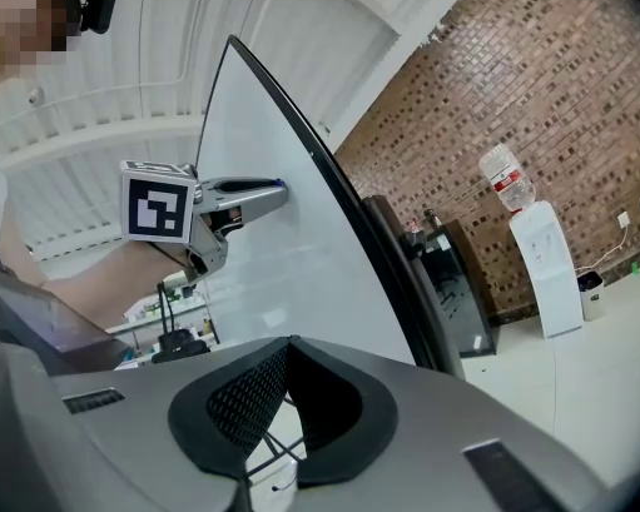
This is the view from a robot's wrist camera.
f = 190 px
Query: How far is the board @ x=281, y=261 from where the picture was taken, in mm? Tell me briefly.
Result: From where the picture was taken, the board @ x=281, y=261 is about 371 millimetres away.
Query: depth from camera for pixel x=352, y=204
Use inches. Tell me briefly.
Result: The range from the camera to pixel x=352, y=204 is 8.9 inches.
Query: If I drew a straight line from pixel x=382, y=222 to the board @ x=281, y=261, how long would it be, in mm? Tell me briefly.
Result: As the crow flies, pixel x=382, y=222 to the board @ x=281, y=261 is 225 millimetres.
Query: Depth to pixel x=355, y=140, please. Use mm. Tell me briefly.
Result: Seen from the camera, pixel x=355, y=140 lies at a depth of 2475 millimetres.
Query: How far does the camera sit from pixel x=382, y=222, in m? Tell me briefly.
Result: The range from the camera to pixel x=382, y=222 is 0.207 metres.
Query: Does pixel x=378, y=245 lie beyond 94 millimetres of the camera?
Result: Yes.
